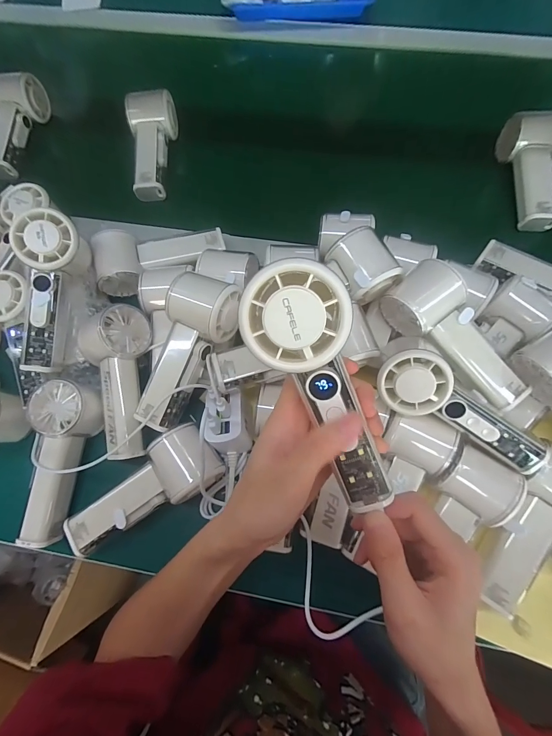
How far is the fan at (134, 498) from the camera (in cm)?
31.4
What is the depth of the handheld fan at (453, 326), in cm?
32.3
